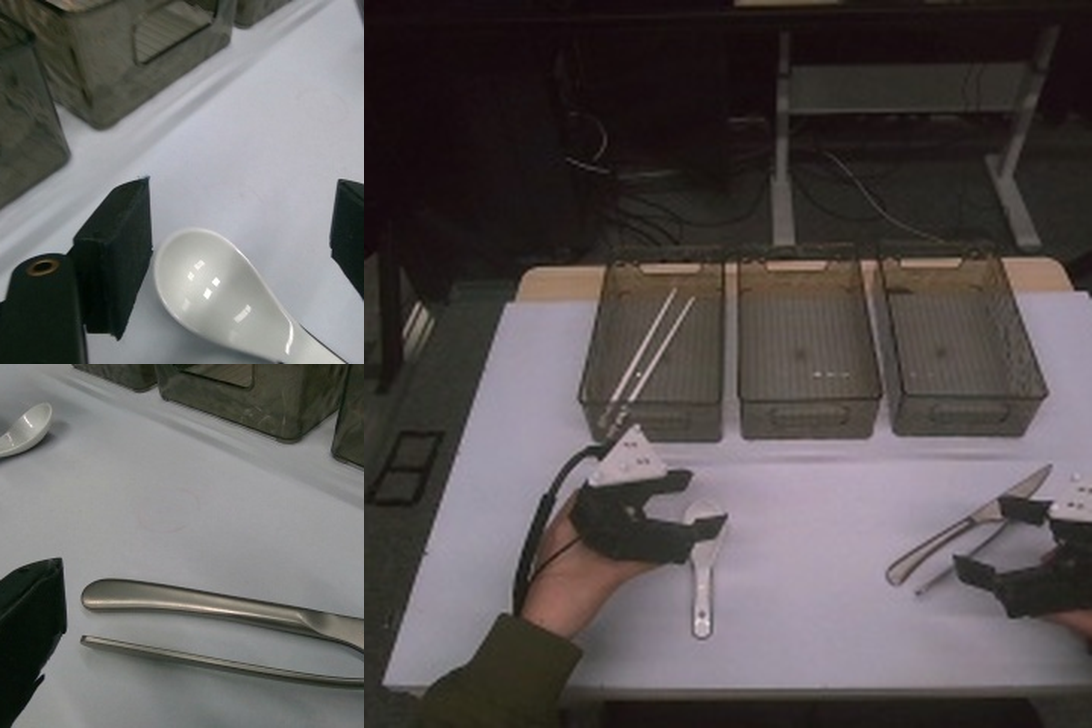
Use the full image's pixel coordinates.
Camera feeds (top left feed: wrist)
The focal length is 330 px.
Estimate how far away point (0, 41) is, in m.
0.16
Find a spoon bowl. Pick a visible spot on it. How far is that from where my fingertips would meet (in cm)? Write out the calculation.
Where the fingertips would meet: pixel (244, 201), depth ≈ 11.2 cm
Spoon bowl: pixel (219, 291), depth ≈ 15.3 cm
Forward = object depth - fingertip depth = 15.3 - 11.2 = 4.1 cm
Right of the fingertips ≈ -0.8 cm
Down from the fingertips ≈ 4.5 cm
Distance = √(forward² + right² + down²) = √(4.1² + (-0.8)² + 4.5²) = 6.1 cm
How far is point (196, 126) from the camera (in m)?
0.22
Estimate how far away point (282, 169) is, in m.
0.20
